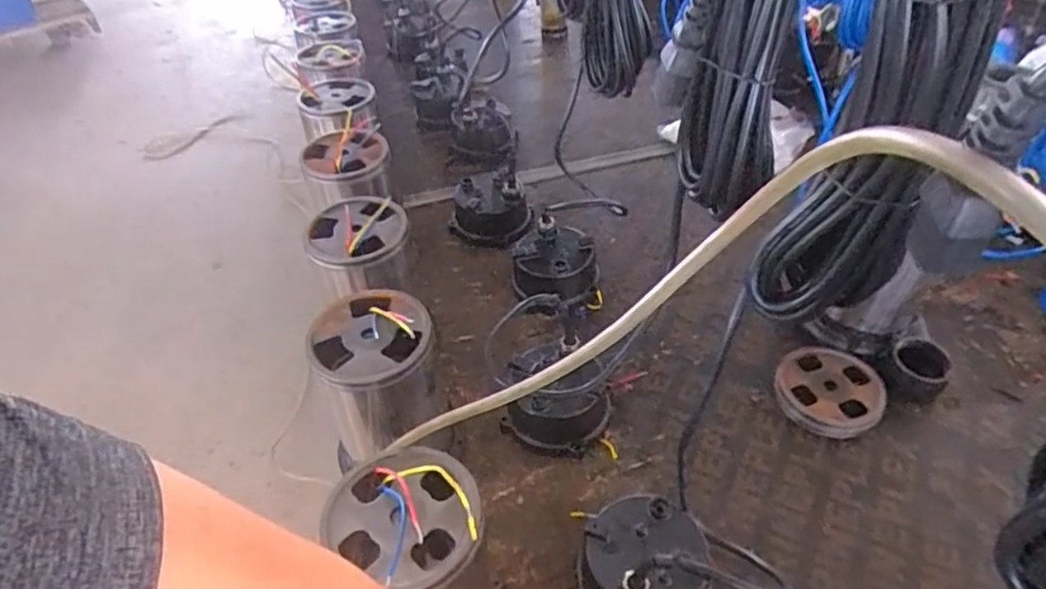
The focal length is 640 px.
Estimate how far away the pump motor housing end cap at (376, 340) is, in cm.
61.2
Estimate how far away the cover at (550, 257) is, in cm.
90.9
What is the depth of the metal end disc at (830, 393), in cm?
76.2
